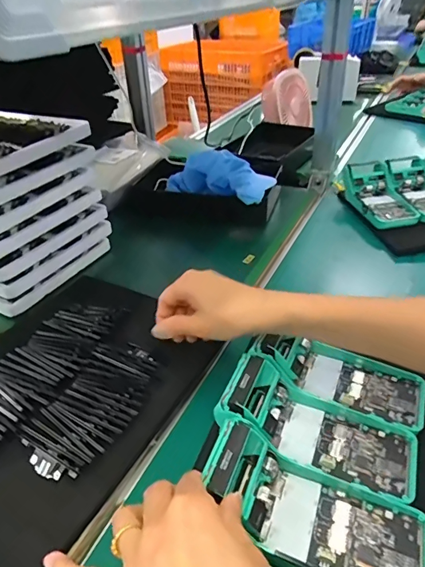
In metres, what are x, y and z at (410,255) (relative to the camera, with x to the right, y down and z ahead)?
(0.311, -0.044, 0.662)

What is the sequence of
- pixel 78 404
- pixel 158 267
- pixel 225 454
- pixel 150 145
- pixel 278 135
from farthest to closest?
1. pixel 278 135
2. pixel 150 145
3. pixel 158 267
4. pixel 78 404
5. pixel 225 454

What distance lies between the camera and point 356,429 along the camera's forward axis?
1.292 feet

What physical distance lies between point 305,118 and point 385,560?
3.785 feet

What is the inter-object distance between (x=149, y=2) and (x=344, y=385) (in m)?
0.377

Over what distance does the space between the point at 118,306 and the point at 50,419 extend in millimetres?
181

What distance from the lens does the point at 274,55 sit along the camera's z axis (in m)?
2.400

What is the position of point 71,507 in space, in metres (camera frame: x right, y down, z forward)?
(-0.110, 0.175, 0.329)

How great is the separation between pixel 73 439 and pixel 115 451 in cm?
4.0

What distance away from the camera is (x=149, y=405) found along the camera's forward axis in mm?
395

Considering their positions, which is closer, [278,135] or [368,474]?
[368,474]

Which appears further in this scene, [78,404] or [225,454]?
[78,404]

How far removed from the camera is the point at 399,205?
74.2 cm

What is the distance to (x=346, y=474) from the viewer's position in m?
0.358

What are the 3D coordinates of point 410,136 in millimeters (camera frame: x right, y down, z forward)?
(598, -446, 1274)

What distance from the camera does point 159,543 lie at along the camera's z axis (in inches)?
8.41

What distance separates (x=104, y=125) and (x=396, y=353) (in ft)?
3.154

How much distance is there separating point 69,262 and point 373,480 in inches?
18.96

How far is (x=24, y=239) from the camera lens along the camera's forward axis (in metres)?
0.537

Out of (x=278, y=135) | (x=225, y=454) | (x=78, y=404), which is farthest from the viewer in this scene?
(x=278, y=135)

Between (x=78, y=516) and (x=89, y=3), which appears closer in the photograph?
(x=89, y=3)

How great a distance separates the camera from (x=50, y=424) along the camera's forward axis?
0.382 metres

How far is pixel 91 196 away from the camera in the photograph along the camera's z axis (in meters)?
0.630
